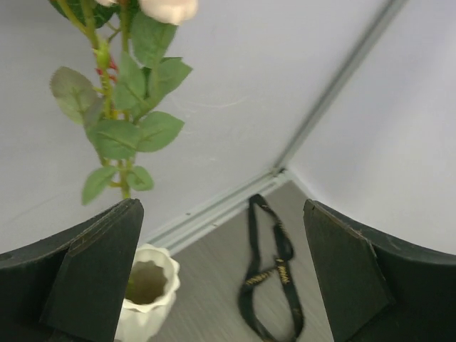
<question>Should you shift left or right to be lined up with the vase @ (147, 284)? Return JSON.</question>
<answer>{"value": "left"}</answer>
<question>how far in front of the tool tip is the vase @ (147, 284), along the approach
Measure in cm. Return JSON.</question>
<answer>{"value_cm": 2.6}</answer>
